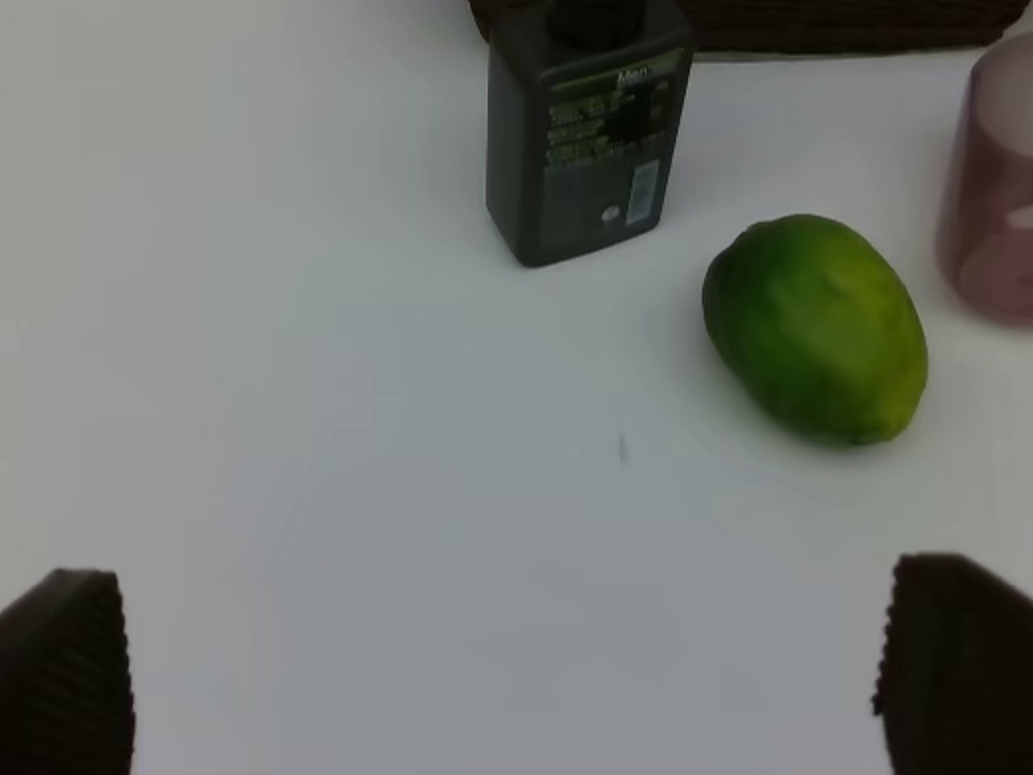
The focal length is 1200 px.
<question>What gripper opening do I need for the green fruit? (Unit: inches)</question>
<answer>2.0 inches</answer>
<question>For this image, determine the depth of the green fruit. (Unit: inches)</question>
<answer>12.9 inches</answer>
